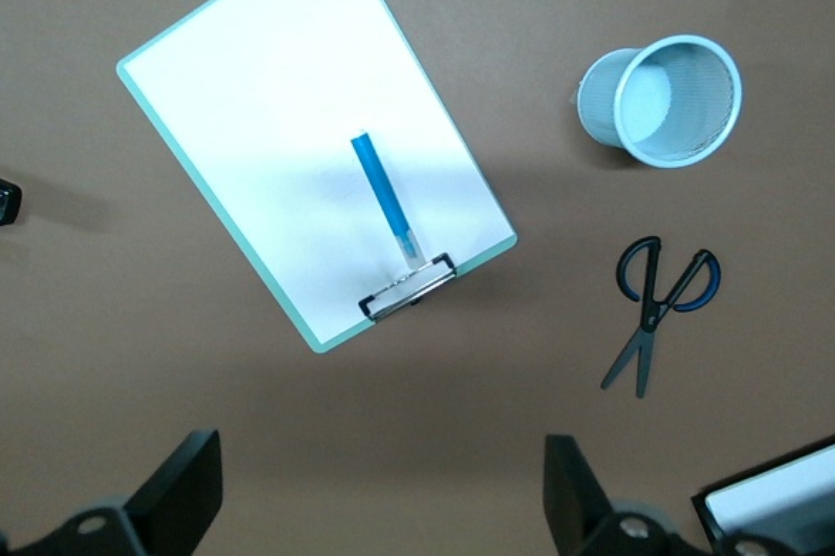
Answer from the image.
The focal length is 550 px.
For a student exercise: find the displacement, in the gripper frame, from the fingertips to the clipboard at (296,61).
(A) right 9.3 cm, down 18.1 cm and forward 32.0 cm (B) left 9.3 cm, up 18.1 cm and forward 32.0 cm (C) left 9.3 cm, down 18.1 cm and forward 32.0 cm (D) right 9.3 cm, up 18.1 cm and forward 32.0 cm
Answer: B
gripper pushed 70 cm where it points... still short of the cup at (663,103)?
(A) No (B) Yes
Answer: A
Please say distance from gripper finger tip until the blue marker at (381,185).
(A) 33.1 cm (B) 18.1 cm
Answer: A
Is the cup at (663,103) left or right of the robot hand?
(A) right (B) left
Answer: A
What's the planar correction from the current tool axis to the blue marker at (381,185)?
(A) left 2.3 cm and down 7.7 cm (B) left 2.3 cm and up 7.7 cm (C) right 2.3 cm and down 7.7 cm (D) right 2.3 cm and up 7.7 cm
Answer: B
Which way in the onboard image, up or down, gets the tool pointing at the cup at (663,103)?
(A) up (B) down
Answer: A
